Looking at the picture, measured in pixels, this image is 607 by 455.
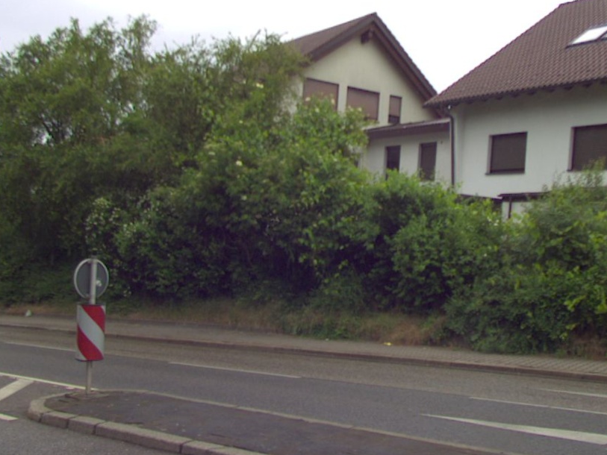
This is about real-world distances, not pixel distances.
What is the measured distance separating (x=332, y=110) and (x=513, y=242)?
805cm

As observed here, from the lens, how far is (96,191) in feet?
74.4

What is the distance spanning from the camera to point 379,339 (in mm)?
16387

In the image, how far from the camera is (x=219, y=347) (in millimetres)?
16739

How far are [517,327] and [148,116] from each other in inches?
603

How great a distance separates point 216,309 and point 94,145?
29.1ft

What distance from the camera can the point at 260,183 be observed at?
18.2 metres

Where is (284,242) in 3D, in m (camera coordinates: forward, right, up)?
(18.28, -0.49, -0.36)

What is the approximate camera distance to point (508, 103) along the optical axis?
2593cm

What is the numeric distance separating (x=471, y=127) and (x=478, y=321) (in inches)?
537

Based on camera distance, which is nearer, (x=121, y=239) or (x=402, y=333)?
(x=402, y=333)

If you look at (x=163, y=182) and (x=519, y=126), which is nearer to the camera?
(x=163, y=182)

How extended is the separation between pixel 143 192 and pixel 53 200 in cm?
274

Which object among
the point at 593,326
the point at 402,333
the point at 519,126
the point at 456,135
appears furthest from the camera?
the point at 456,135

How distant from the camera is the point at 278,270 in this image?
1997cm

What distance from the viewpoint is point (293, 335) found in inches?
701

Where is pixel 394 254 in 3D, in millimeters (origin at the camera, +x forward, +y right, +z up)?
(17162, 2072, -613)

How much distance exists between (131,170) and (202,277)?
3.79 meters

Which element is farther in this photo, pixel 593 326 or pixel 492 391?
pixel 593 326

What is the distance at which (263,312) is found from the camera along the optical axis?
19.1 metres

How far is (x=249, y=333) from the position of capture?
18.8m

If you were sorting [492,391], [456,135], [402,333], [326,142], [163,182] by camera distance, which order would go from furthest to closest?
[456,135] → [163,182] → [326,142] → [402,333] → [492,391]

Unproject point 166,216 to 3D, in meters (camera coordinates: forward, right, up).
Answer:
(20.72, -3.82, 0.29)
